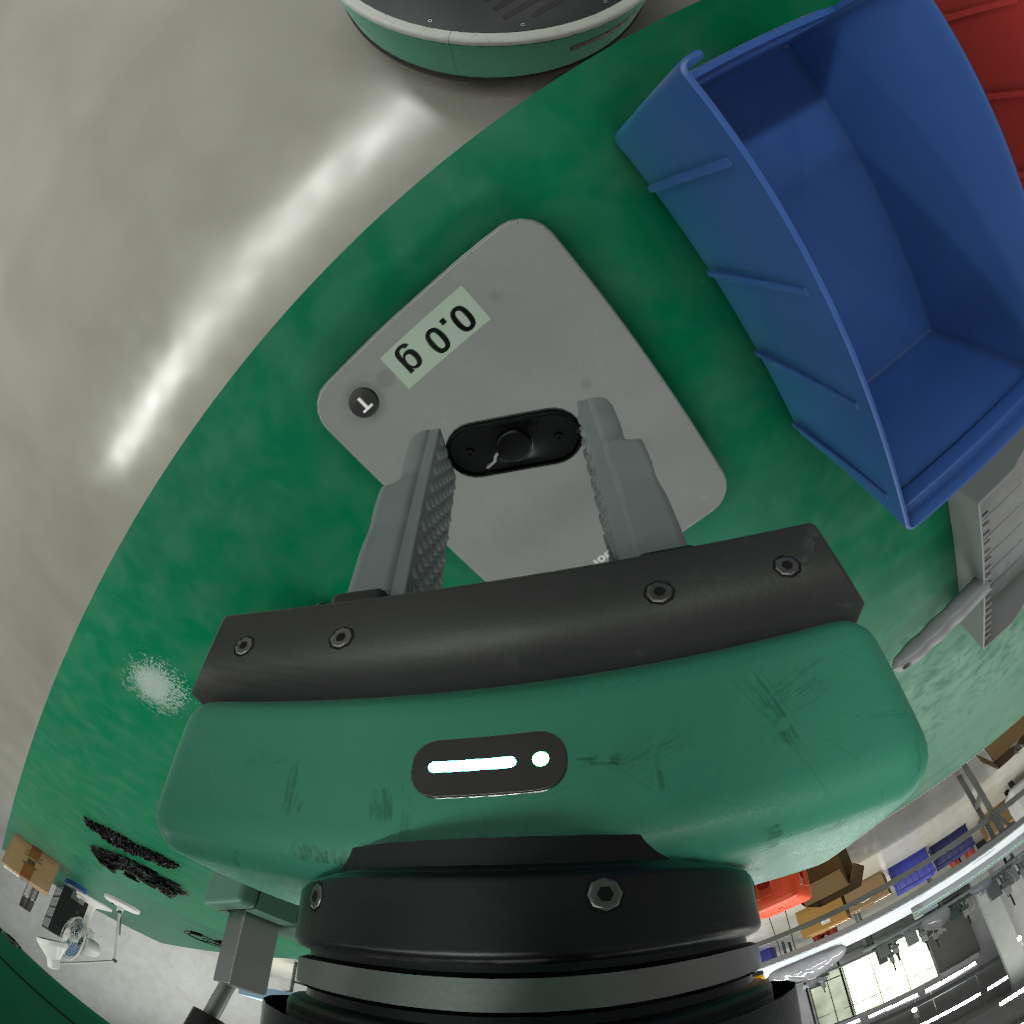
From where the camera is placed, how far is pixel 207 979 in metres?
4.988

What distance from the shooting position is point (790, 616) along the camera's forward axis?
2.44 inches

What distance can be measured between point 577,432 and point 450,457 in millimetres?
42

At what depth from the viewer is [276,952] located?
120.3 centimetres

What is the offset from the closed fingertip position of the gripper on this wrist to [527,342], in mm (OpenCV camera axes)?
(8, -68, 99)

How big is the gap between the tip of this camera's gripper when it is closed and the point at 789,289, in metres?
0.132

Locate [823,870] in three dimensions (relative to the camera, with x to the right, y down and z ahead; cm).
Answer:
(202.6, 233.1, 226.0)

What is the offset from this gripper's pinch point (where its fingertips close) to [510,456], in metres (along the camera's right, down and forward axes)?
(-0.001, 0.006, -0.002)

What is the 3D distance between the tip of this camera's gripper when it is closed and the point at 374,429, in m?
0.147

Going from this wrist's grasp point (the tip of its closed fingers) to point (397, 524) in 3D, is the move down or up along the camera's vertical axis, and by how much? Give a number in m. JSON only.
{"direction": "down", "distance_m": 0.027}

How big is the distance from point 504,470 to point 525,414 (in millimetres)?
21

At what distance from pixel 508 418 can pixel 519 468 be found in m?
0.018

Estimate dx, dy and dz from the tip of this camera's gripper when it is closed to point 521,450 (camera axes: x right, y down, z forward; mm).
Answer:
(2, 4, -3)

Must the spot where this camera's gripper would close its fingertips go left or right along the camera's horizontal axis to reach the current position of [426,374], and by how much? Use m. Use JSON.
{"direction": "left", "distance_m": 0.048}

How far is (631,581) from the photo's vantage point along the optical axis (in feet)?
0.244

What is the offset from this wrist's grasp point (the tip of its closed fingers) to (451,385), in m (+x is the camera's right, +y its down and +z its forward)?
(-0.034, -0.047, 0.110)

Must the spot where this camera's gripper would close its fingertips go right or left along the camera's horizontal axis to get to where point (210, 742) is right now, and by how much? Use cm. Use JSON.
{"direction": "left", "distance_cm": 4.7}

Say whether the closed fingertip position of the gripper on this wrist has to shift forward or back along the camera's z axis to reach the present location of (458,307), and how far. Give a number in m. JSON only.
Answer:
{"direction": "forward", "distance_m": 0.088}

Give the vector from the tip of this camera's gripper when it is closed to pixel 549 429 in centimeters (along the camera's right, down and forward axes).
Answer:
(1.1, -0.3, -0.5)

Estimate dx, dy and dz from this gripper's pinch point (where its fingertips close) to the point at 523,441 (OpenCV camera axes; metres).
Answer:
(0.003, 0.001, -0.005)
